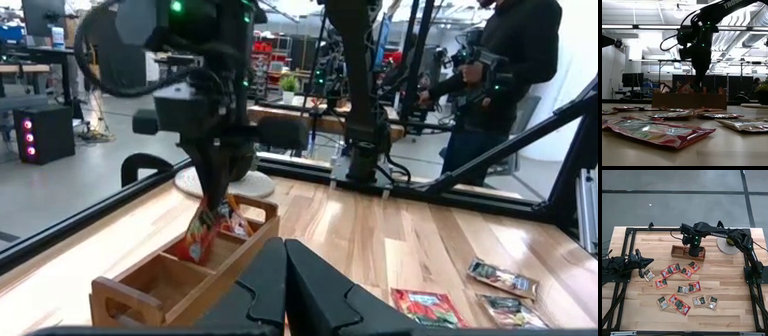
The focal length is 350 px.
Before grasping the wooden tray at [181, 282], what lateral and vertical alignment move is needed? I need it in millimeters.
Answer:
Approximately 89 mm left and 149 mm down.
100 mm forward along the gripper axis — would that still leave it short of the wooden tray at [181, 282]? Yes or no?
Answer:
Yes.
